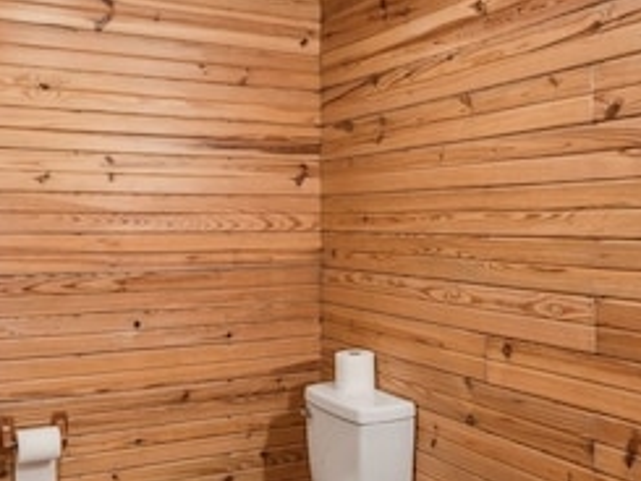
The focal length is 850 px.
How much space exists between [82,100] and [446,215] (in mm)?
1345

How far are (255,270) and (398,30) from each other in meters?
1.07

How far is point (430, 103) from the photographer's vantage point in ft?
8.68

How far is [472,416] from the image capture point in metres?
2.47

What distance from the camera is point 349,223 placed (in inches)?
125

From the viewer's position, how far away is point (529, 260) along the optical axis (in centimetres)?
223

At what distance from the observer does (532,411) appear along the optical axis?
7.32ft

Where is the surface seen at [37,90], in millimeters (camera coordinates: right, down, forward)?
(-946, -515, 2959)

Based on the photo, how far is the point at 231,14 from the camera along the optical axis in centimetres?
322

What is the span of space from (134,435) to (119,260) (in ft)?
2.05

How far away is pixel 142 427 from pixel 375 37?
5.29 ft

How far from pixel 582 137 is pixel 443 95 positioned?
63cm

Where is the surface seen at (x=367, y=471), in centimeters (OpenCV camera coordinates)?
(16, 72, 269)

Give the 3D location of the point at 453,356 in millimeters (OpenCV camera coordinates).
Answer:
(407, 346, 2550)

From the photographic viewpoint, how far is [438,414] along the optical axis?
2.62 m

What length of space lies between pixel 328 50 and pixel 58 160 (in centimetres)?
107

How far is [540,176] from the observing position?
219 cm

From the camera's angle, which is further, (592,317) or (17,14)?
(17,14)

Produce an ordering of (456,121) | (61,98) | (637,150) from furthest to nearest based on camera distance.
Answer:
(61,98) → (456,121) → (637,150)

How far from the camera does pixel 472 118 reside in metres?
2.45

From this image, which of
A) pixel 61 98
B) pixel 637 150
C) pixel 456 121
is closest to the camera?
pixel 637 150

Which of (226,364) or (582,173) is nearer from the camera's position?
(582,173)

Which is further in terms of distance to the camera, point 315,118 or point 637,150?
point 315,118
